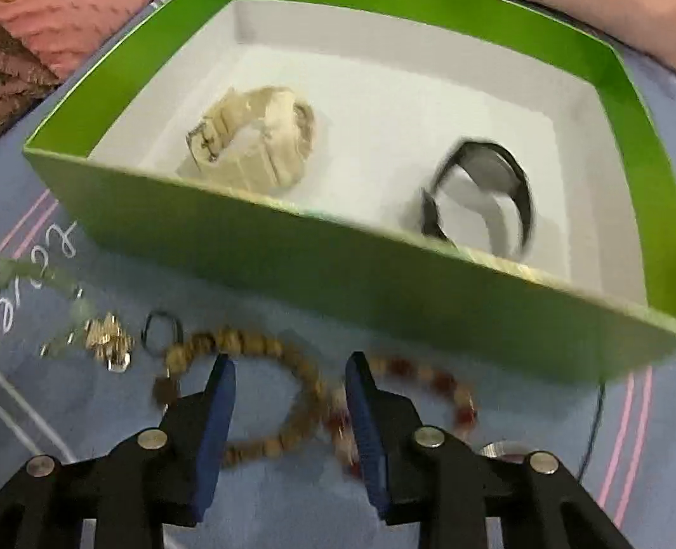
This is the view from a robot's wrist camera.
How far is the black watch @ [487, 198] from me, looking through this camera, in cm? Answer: About 20.0 centimetres.
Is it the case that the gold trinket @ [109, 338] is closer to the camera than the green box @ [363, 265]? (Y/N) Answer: N
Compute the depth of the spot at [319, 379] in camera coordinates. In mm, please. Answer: Close to 151 millimetres.
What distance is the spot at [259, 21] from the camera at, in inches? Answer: It's about 9.5 inches away.
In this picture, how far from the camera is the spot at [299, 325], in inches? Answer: The depth is 6.4 inches.
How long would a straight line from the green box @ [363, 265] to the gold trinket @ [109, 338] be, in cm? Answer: It comes to 11.1 centimetres.
